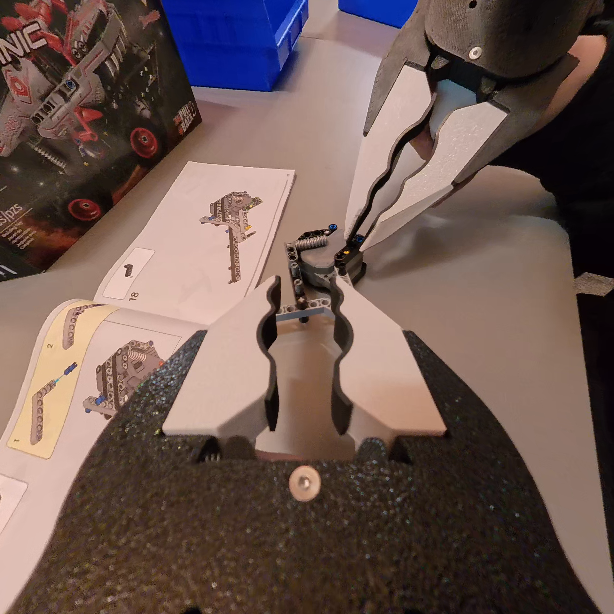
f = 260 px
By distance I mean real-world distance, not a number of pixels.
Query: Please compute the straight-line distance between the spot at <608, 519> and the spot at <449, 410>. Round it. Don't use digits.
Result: eighteen centimetres
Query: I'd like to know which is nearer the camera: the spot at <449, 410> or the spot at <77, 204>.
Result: the spot at <449, 410>
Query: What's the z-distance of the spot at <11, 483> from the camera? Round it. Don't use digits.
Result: sixteen centimetres
